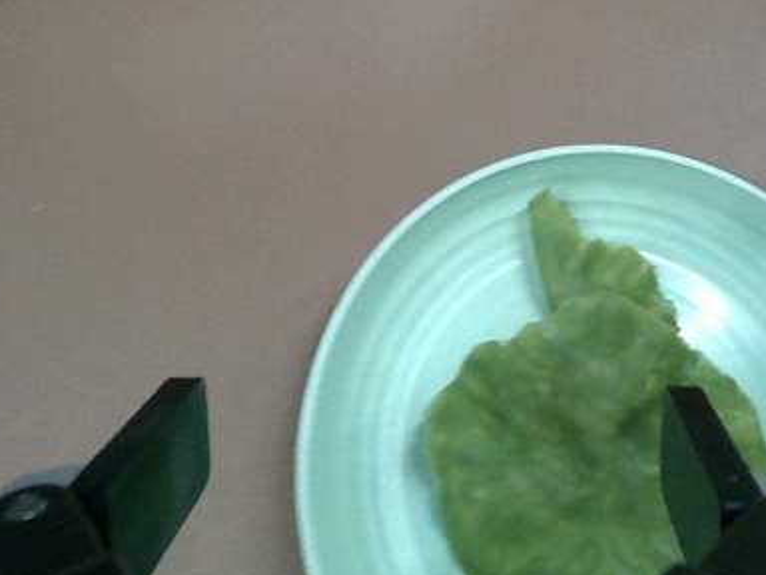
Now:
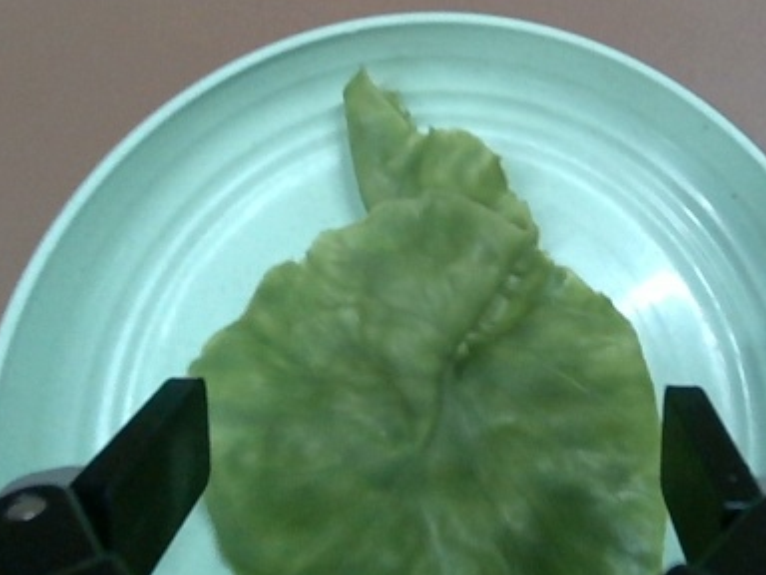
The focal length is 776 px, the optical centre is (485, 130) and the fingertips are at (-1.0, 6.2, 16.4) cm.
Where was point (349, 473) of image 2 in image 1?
[548, 506]
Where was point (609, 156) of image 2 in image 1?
[731, 260]
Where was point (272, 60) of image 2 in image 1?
[475, 183]
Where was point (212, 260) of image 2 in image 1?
[437, 336]
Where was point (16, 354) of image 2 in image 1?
[320, 411]
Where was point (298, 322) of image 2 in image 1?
[502, 388]
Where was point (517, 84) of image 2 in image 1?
[660, 199]
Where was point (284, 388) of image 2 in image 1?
[498, 440]
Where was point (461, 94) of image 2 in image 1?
[616, 204]
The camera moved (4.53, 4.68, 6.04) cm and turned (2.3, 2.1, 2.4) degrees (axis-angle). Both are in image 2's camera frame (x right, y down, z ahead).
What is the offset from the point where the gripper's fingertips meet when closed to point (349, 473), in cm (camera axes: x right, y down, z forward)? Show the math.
Same point in image 1: (548, 506)
Lens distortion: small
Without the rotation = (548, 506) rotated by (-2.3, -2.1, -2.4) degrees = (537, 542)
Disparity in x = 537 - 349 = 188 px
Pixels from centre = 537 - 485 = 52 px
Depth = (focal length * move right - pixels from centre * move ahead) / disparity = (776 * 4.53 - 52 * 6.04) / 188 = (3515.28 - 314.08) / 188 = 3201.2 / 188 = 17.0 cm
Right of the camera = (x - centre x) * depth / focal length = (349 - 485) * 17.0 / 776 = -3.0 cm
Down from the camera = (y - centre y) * depth / focal length = (473 - 130) * 17.0 / 776 = 7.5 cm
From the fingertips = (right, down, depth) - fingertips = (-3.0, 7.5, 17.0) - (-1.0, 6.2, 16.4) = (-2.0, 1.3, 0.6) cm
Is that point where the fingertips would close? maybe
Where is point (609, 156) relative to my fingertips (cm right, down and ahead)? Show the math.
Same point in image 1: (731, 260)
Lens distortion: small
Without the rotation = (731, 260) rotated by (-2.3, -2.1, -2.4) degrees = (708, 281)
Disparity in y = 281 - 156 = 125 px
Pixels from centre = 281 - 130 = 151 px
Depth = (focal length * move down - pixels from centre * move ahead) / disparity = (776 * 4.68 - 151 * 6.04) / 125 = (3631.68 - 912.04) / 125 = 2719.64 / 125 = 21.8 cm
Right of the camera = (x - centre x) * depth / focal length = (609 - 485) * 21.8 / 776 = 3.5 cm
Down from the camera = (y - centre y) * depth / focal length = (156 - 130) * 21.8 / 776 = 0.7 cm
From the fingertips = (right, down, depth) - fingertips = (3.5, 0.7, 21.8) - (-1.0, 6.2, 16.4) = (4.5, -5.5, 5.4) cm
Is that point where the fingertips would close? no
